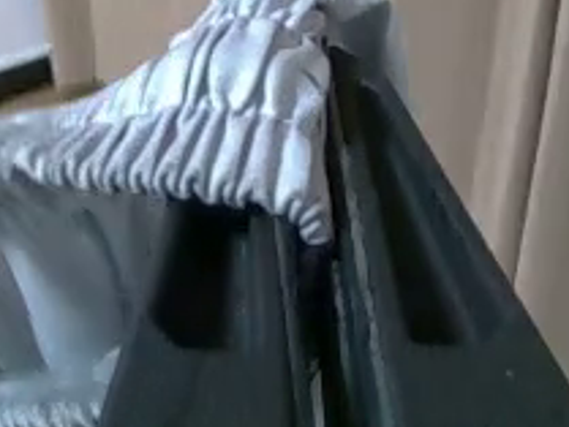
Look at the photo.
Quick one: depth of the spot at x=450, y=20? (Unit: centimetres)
93.8 centimeters.

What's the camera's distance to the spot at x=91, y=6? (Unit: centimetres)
151.2 centimeters.

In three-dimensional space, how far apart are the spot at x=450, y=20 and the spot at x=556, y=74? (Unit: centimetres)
13.3 centimeters.

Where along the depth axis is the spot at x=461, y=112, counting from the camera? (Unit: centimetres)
101.4 centimeters.

